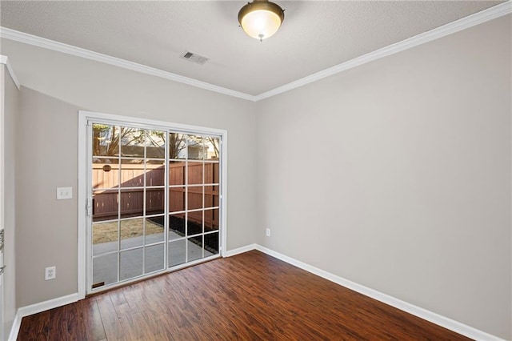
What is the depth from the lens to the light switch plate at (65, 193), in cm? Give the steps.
Edges: (56, 193), (72, 193)
Physical span across the line of sight ≈ 17.6 cm
Span in the image = 72 − 56 = 16 px
Focal length ≈ 240 px
Distance from the camera = focal length × physical span / span in the image = 240 × 17.6 / 16 = 264.0 cm
